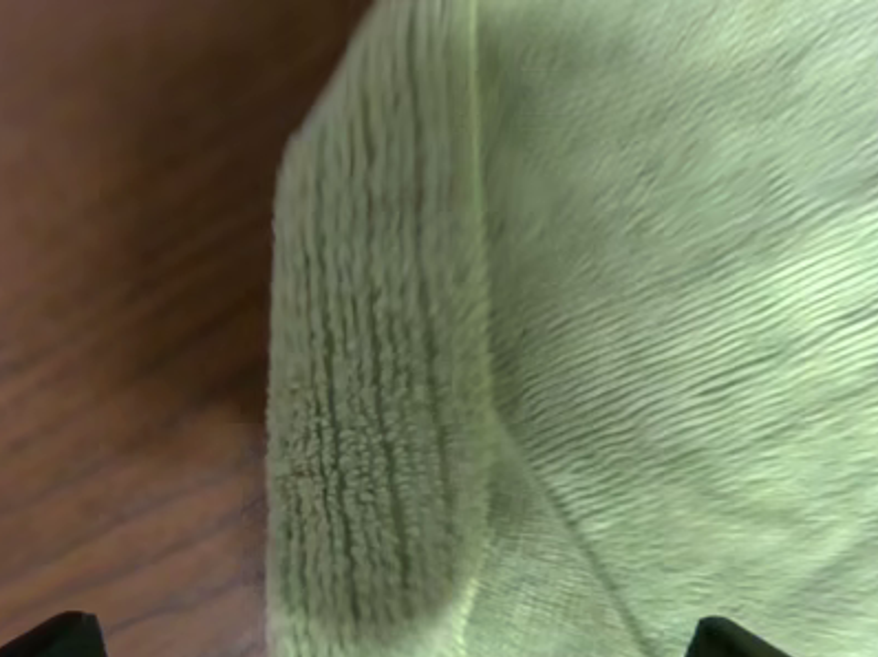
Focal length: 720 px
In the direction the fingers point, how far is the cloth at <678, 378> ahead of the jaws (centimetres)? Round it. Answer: about 6 cm
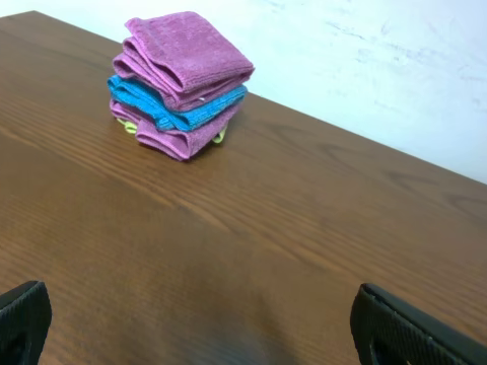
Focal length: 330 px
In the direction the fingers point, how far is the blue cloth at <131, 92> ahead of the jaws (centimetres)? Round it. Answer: about 30 cm
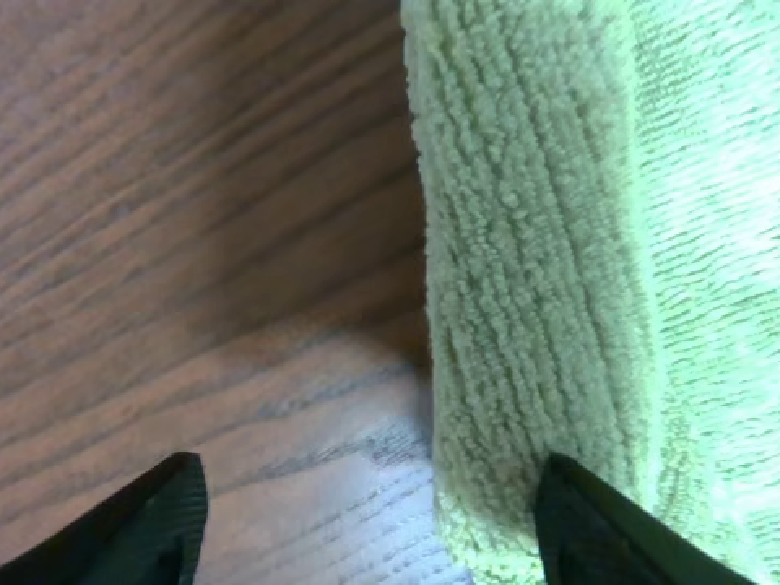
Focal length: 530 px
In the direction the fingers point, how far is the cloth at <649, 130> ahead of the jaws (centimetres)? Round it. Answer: about 4 cm
